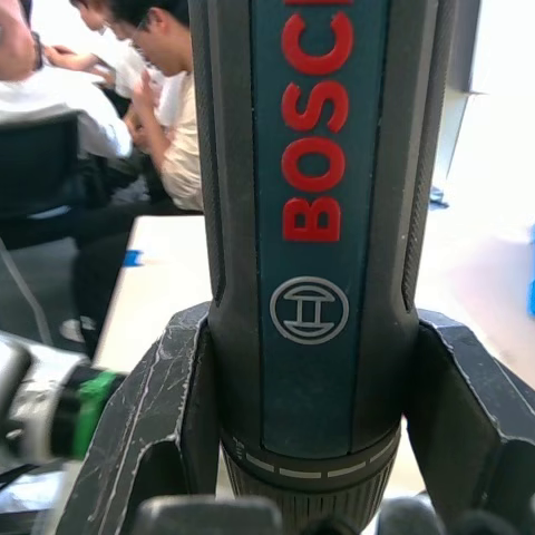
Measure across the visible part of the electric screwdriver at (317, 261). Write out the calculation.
Real size ≈ 3.2 cm
Edges: (211, 268), (418, 256)
Size in the image = √((418 − 211)² + (268 − 256)²) = 207 px
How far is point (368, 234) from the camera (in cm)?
6.2
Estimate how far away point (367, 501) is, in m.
0.084
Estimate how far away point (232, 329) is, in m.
0.071
